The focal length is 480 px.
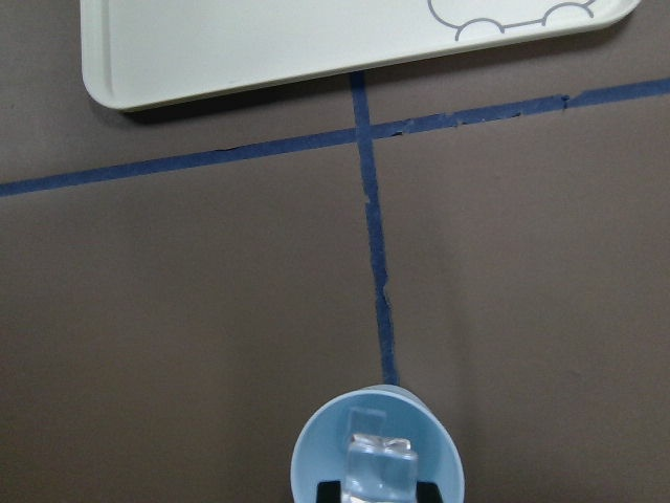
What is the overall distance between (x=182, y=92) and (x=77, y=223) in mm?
120

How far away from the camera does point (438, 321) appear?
0.300 metres

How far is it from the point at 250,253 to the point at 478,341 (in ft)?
0.513

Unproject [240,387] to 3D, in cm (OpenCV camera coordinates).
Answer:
(-6.3, 8.9, 31.5)

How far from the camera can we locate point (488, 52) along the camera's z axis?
31.4 cm

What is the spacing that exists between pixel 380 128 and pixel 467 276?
11.1 cm

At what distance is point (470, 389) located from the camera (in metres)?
0.292

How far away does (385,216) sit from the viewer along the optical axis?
0.312 m

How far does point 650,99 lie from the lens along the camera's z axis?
0.964 ft

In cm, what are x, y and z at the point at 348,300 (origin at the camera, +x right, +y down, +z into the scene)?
(0.8, 3.2, 31.0)

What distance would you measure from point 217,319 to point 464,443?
174mm

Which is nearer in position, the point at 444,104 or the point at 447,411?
the point at 447,411

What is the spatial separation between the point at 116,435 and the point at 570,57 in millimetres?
385

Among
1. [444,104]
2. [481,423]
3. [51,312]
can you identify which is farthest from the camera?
[51,312]

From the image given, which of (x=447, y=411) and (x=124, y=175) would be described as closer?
(x=447, y=411)

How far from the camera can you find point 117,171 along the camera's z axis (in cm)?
34.7

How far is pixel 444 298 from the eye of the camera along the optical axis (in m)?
0.301

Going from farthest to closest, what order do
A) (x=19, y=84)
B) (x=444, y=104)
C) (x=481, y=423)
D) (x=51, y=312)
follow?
(x=19, y=84) → (x=51, y=312) → (x=444, y=104) → (x=481, y=423)

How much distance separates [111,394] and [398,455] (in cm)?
22.7

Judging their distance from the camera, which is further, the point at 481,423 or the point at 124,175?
the point at 124,175

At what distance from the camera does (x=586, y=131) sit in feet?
0.977

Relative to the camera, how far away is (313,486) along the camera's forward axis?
0.234 metres

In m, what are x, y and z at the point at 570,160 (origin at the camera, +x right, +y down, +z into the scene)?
(0.144, -0.055, 0.297)
